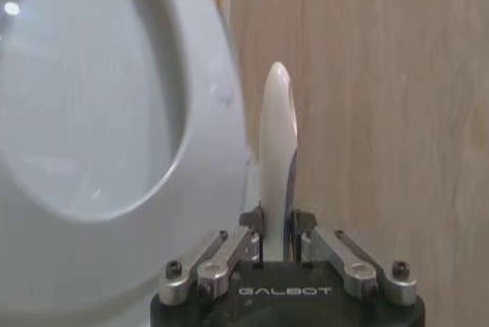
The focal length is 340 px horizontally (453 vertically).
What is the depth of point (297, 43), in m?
0.780
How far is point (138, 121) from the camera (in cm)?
40.5
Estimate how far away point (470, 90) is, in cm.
52.6
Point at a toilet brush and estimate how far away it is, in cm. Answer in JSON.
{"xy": [276, 112], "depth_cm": 21.1}
